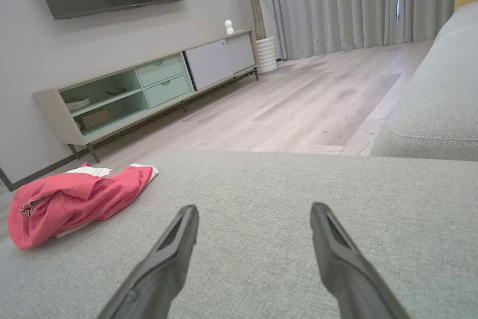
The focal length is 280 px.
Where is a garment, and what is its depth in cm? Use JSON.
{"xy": [70, 202], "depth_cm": 31.5}
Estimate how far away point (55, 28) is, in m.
1.77
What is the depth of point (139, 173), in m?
0.40
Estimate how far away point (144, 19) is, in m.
2.24
